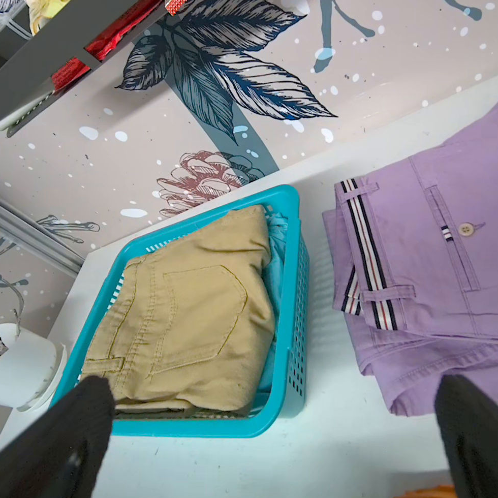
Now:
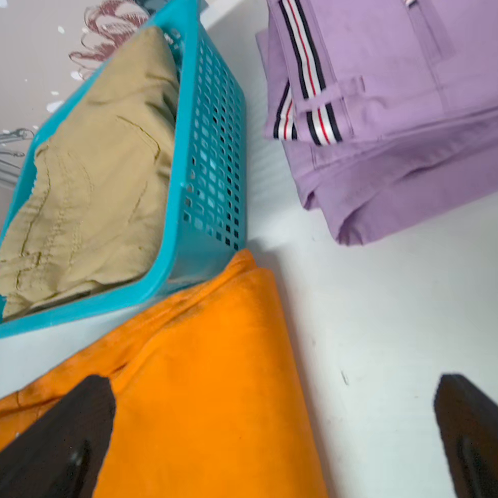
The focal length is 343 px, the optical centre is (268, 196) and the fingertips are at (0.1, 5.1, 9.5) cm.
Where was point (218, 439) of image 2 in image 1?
out of view
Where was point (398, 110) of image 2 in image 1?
[440, 321]
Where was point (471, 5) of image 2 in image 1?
[492, 256]
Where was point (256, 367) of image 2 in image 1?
out of view
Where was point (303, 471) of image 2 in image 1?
out of view
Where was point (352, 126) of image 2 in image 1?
[406, 323]
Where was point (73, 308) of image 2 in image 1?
[175, 425]
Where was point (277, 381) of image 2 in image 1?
out of view
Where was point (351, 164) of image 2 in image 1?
[402, 349]
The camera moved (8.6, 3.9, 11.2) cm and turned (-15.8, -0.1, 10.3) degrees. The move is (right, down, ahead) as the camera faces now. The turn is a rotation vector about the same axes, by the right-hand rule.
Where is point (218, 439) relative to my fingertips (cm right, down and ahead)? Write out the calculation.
Match in image 1: out of view, so can't triangulate
Depth by eye ≈ 22.6 cm
Right of the camera ≈ -3.3 cm
Down from the camera ≈ 15.0 cm
From the fingertips = (right, down, depth) - fingertips = (-3.3, 15.0, 22.6) - (0.1, 5.1, 9.5) = (-3.4, 9.9, 13.1) cm
Would the fingertips close on that exact spot? no
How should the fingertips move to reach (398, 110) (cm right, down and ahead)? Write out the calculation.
Match in image 1: (440, 321)
Lens distortion: small, but non-square pixels can throw off triangulation
Depth by eye ≈ 21.7 cm
Right of the camera ≈ 8.2 cm
Down from the camera ≈ -5.1 cm
From the fingertips = (right, down, depth) - fingertips = (8.2, -5.1, 21.7) - (0.1, 5.1, 9.5) = (8.1, -10.2, 12.2) cm
Would the fingertips close on that exact spot? no
